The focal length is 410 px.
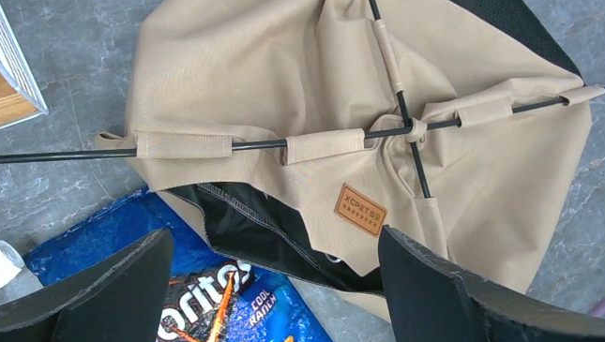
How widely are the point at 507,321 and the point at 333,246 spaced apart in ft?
1.028

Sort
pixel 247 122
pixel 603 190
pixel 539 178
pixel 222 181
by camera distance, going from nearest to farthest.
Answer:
pixel 222 181
pixel 247 122
pixel 539 178
pixel 603 190

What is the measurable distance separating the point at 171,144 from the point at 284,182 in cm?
9.7

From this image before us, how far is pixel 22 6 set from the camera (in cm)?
35.1

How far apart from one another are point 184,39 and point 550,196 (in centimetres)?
40.2

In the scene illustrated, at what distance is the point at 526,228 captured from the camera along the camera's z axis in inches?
16.75

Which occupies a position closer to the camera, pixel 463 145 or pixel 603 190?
pixel 463 145

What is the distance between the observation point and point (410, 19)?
0.439 m

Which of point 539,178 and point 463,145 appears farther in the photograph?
point 539,178

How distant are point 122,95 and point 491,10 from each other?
0.410m

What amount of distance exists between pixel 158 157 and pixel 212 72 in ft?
0.323

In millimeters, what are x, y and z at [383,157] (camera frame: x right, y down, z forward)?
(80, -13, 412)

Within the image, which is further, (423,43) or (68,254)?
(423,43)

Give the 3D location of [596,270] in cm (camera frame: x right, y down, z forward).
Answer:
(38.8, 13.3, 54.9)

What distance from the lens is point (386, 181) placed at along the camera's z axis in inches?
16.46

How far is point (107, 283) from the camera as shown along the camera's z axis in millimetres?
89

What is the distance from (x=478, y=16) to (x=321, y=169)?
10.53 inches

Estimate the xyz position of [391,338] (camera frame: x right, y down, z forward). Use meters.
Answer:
(0.096, 0.182, 0.436)

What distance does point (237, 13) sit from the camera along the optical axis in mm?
384

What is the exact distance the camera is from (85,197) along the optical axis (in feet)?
1.149

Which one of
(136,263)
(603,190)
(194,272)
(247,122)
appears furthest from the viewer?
(603,190)

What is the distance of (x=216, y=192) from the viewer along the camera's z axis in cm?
33.5

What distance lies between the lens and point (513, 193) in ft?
1.466
